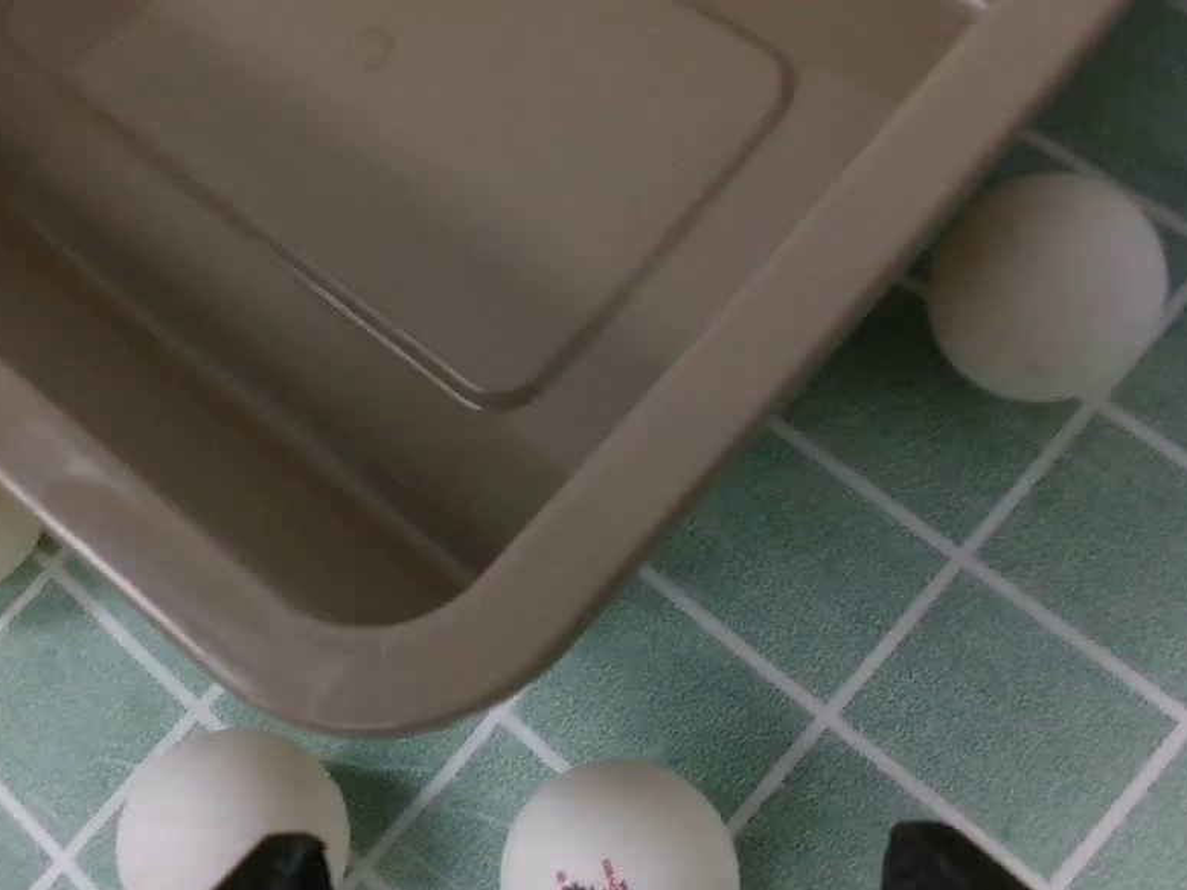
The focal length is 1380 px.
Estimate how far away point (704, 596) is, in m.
0.260
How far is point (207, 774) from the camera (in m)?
0.233
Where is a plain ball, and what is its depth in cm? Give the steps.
Position in the image: (1050, 268)
Edges: (1047, 174), (1047, 400)
Apparent span = 400 - 174 = 226 px
Physical span ≈ 3.9 cm
Depth = focal length × physical span / apparent span = 1380 × 3.9 / 226 = 23.8 cm
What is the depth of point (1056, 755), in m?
0.241
